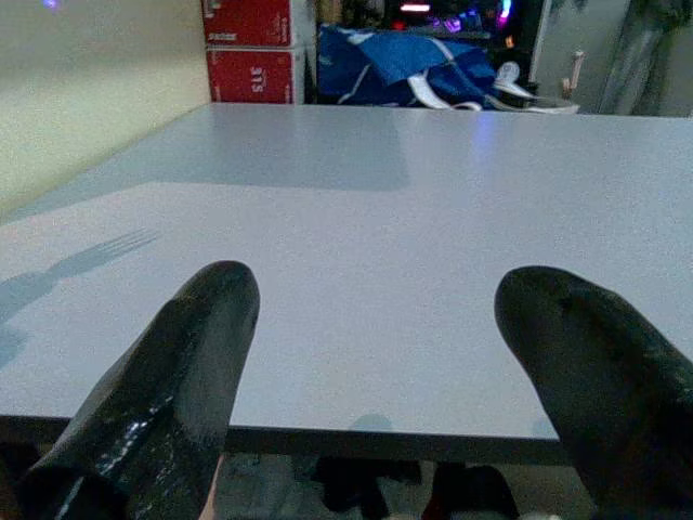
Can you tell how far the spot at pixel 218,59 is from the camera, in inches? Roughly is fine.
30 in.
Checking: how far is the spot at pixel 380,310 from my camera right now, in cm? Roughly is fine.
23 cm.
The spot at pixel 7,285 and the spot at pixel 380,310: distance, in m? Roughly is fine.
0.21 m.
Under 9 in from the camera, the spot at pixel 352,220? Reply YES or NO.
NO.
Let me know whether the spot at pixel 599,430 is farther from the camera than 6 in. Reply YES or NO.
NO.
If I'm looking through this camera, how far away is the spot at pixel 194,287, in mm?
81 mm.
